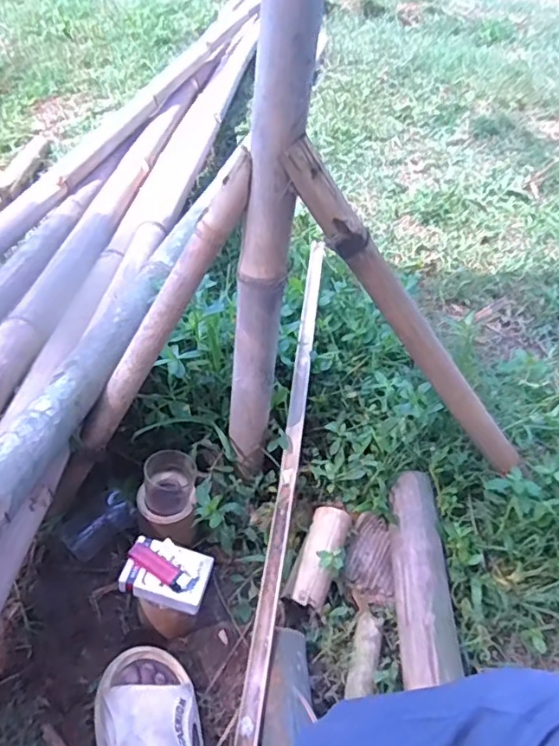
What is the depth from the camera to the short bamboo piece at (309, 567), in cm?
80.0
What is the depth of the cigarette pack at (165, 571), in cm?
69.3
